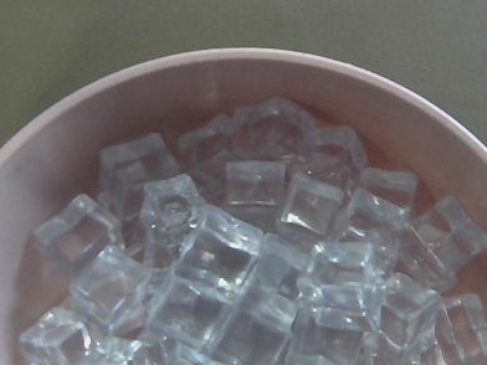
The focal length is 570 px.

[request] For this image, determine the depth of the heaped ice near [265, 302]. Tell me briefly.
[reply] 0.209 m, roughly.
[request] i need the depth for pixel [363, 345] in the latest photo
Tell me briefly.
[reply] 0.211 m from the camera.
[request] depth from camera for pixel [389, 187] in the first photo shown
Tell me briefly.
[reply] It's 0.213 m away.
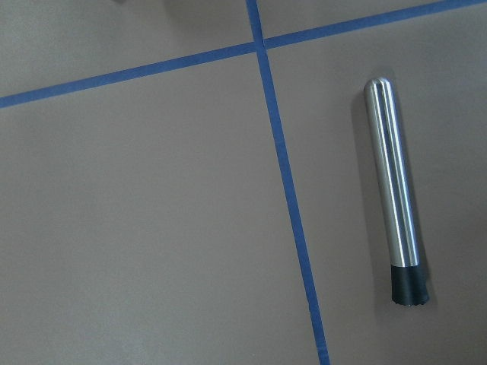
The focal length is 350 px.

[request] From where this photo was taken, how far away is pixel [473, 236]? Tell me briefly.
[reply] About 0.341 m from the camera.
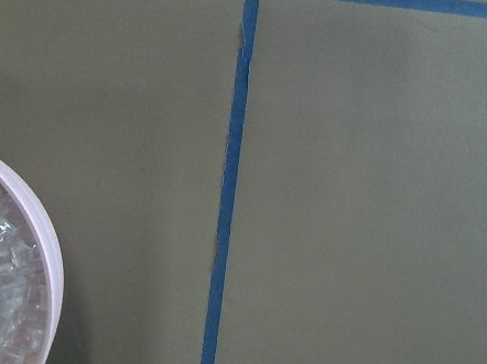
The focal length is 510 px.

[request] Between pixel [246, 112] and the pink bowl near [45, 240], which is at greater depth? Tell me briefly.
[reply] Pixel [246, 112] sits farther back.
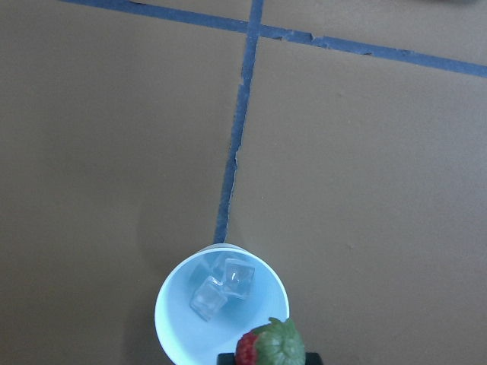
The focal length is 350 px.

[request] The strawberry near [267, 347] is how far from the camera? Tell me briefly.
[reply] It's roughly 0.147 m from the lens.
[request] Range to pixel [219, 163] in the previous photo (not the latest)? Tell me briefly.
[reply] 0.361 m from the camera.
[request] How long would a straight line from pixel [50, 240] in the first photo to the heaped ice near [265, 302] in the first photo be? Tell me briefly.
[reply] 0.082 m
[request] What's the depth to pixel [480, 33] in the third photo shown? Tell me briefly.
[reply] About 0.355 m.
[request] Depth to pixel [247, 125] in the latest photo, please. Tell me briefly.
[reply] About 0.288 m.
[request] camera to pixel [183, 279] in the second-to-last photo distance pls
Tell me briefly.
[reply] About 0.368 m from the camera.
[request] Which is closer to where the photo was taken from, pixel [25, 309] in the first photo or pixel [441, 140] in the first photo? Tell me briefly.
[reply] Pixel [441, 140] in the first photo, by the look of it.
